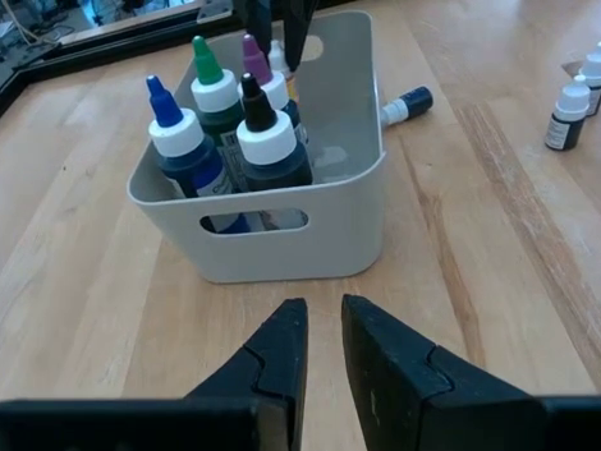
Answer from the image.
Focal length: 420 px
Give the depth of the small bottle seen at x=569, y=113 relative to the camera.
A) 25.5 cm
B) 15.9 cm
A
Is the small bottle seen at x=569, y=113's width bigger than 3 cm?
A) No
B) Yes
A
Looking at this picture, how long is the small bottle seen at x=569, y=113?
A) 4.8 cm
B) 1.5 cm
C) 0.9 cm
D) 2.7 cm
A
